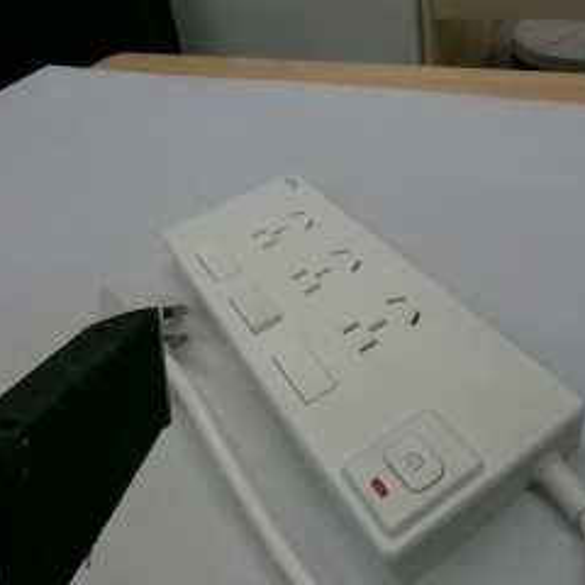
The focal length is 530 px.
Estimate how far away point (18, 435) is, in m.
0.060
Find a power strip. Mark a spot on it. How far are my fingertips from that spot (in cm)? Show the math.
Where the fingertips would meet: pixel (394, 332), depth ≈ 11.2 cm
Power strip: pixel (422, 413), depth ≈ 18.2 cm
Forward = object depth - fingertip depth = 18.2 - 11.2 = 7.0 cm
Right of the fingertips ≈ 1.6 cm
Down from the fingertips ≈ 3.3 cm
Total distance = √(forward² + right² + down²) = √(7.0² + 1.6² + 3.3²) = 7.9 cm
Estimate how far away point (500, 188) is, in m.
0.313
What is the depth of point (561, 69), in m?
1.647
